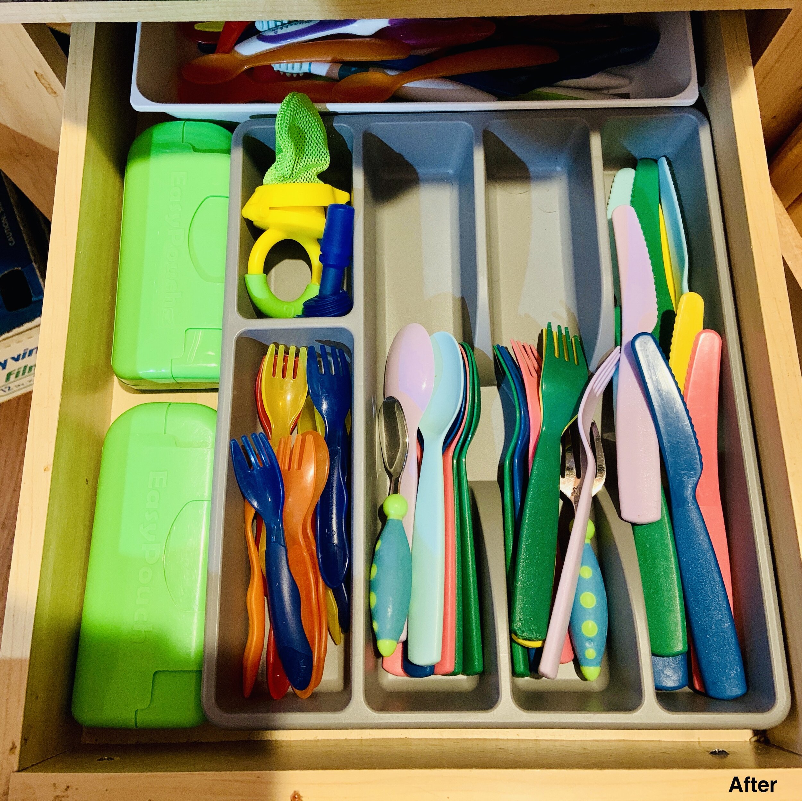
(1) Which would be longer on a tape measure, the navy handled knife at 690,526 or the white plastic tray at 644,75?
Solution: white plastic tray
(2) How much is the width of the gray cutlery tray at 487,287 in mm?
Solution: 256
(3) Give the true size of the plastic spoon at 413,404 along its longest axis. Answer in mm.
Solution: 170
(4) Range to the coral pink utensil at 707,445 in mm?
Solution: 410
